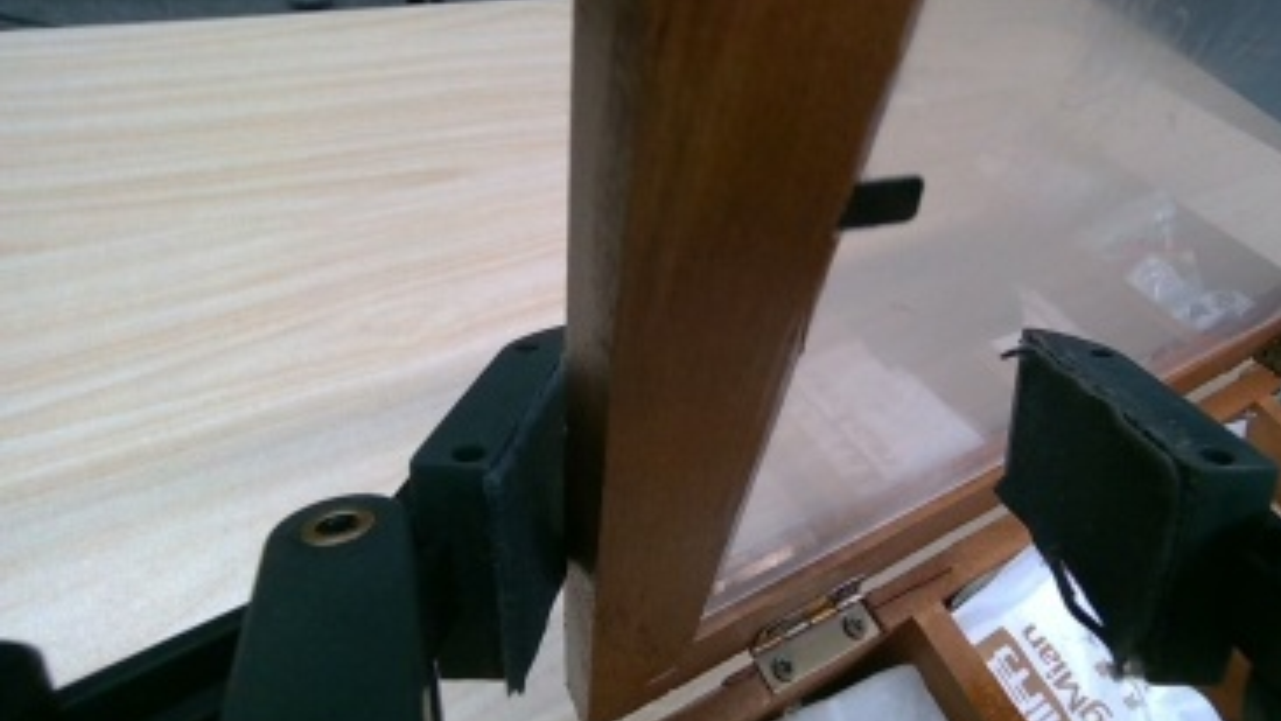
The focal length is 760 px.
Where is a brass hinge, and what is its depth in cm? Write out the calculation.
Location: (817, 635)
Edges: (762, 667), (865, 608)
Apparent span = √((865 − 762)² + (667 − 608)²) = 119 px
Real span ≈ 2.2 cm
Distance = focal length × real span ÷ apparent span = 760 × 2.2 ÷ 119 = 14.1 cm
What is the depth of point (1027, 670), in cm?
15.5
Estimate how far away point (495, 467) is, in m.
0.066
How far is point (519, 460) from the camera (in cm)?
7.0
